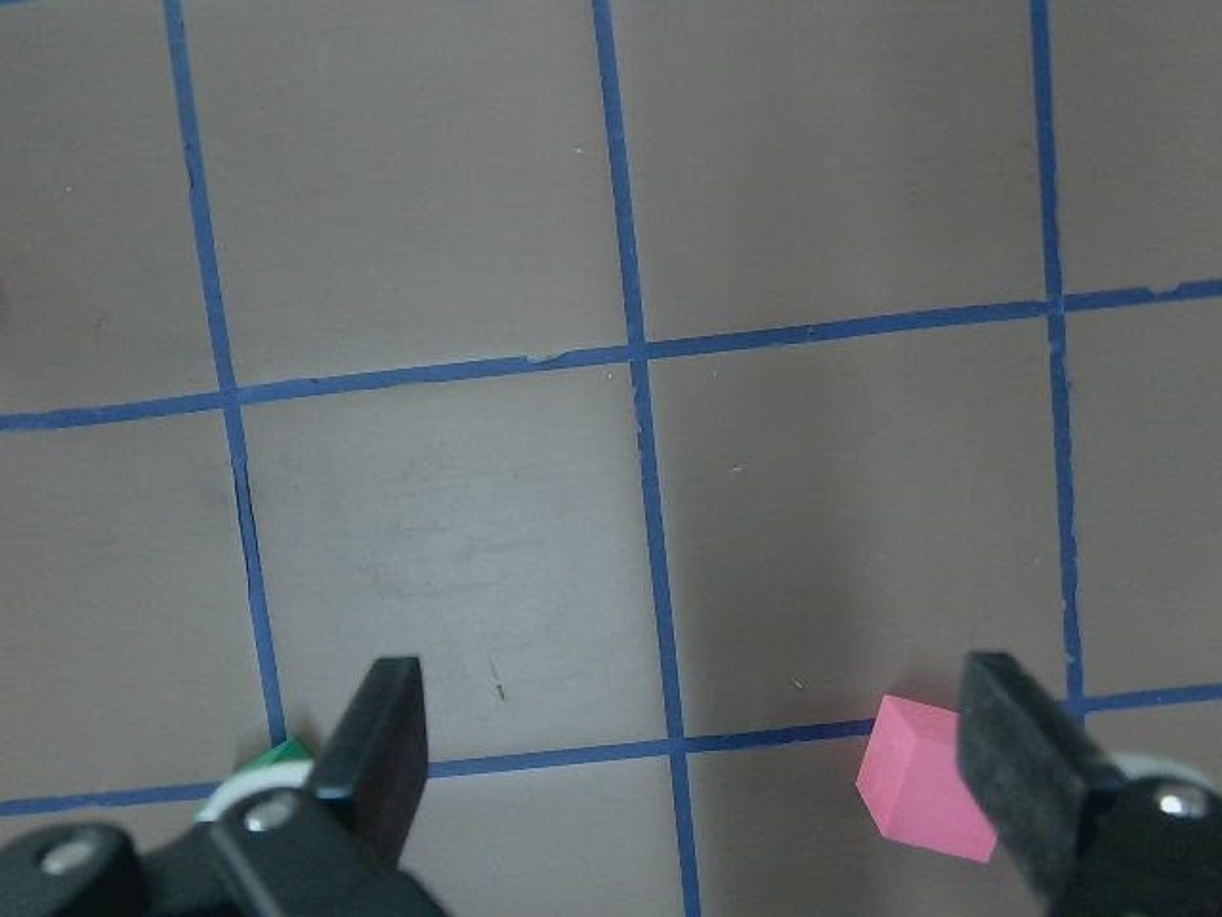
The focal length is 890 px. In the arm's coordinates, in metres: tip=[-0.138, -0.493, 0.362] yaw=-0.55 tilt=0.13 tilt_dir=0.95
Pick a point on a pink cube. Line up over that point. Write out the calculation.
Pink cube: at (913, 791)
Where the gripper would land: (656, 472)
Offset right in the image ~ 0.133 m
Offset up in the image ~ -0.165 m
Image right, in the arm's axes = (cos(yaw), sin(yaw)) = (cos(-0.55), sin(-0.55)) = (0.853, -0.523)
Image up, in the arm's axes = (-sin(yaw), cos(yaw)) = (0.523, 0.853)
Move = offset right * image right + offset up * image up = 0.133 * (0.853, -0.523) + (-0.165) * (0.523, 0.853) = (0.027, -0.210) m
Target = tip + move = (-0.138, -0.493) + (0.027, -0.210) = (-0.111, -0.703) m
Length of the move = sqrt(0.027**2 + (-0.210)**2) = 0.212 m
Already lined up (within 0.02 m)? 0.212 >= 0.02, so no
